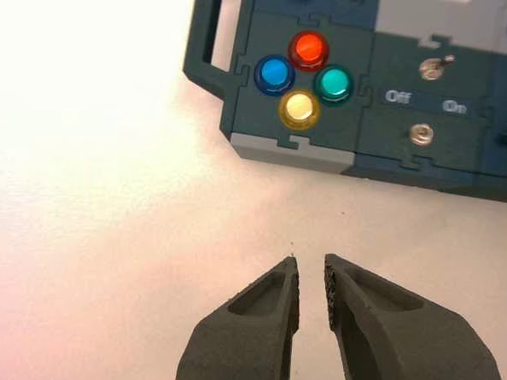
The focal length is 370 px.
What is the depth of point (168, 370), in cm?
37.8
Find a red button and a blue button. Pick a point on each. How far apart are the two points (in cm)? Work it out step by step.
Red button: pixel (309, 44), depth ~ 28.7 cm
Blue button: pixel (273, 68), depth ~ 28.6 cm
Offset in the image plane ~ 3.4 cm
Depth offset = 28.7 - 28.6 = 0.1 cm
Total distance = sqrt(offset in the image plane**2 + depth offset**2) = sqrt(3.4**2 + 0.1**2) = 3.4 cm
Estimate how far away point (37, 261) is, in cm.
37.7
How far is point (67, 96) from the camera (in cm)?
37.9
